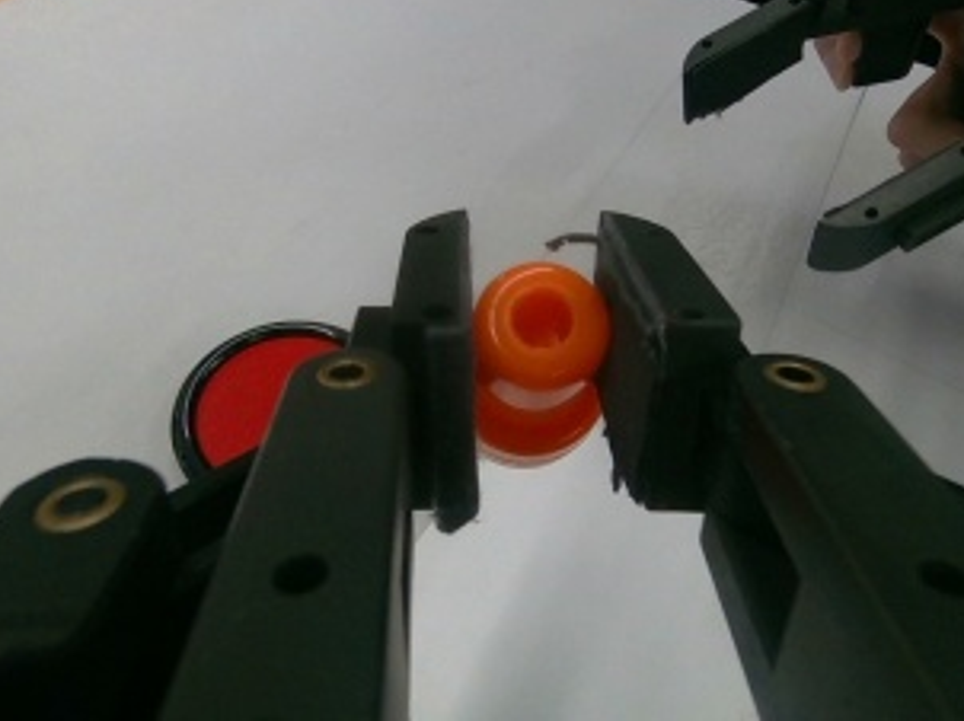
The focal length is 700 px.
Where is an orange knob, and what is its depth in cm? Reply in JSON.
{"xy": [544, 330], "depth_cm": 10.7}
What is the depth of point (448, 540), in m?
0.20
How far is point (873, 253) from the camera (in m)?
0.17
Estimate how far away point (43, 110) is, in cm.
29.3
